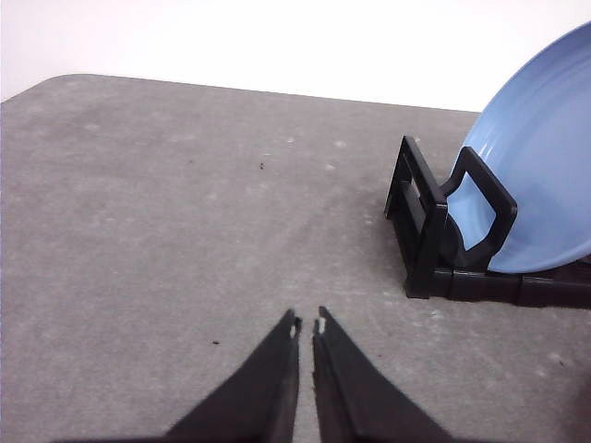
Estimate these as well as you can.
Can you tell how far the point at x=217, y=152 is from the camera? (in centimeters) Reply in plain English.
The estimated depth of the point at x=217, y=152 from the camera is 48.4 centimetres.
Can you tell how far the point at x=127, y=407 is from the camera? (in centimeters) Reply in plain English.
The estimated depth of the point at x=127, y=407 from the camera is 21.5 centimetres.
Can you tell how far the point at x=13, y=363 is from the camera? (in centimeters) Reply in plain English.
The estimated depth of the point at x=13, y=363 from the camera is 22.9 centimetres.
